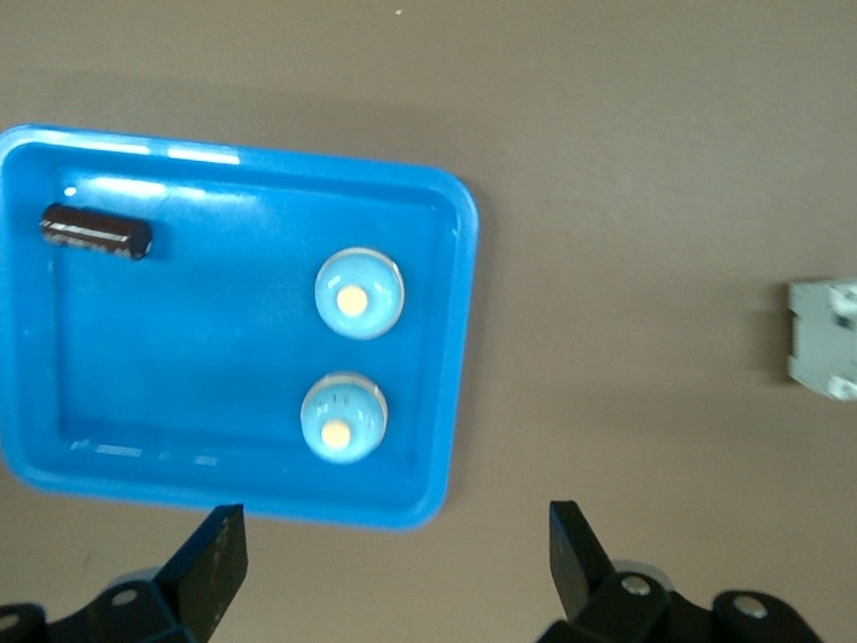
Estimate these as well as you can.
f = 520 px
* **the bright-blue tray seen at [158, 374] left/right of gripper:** Left
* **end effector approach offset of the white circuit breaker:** 18.7 cm
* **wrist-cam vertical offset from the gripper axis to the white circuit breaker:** 1.1 cm up
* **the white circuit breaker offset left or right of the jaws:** 28.0 cm right
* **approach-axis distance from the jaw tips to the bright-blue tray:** 23.9 cm
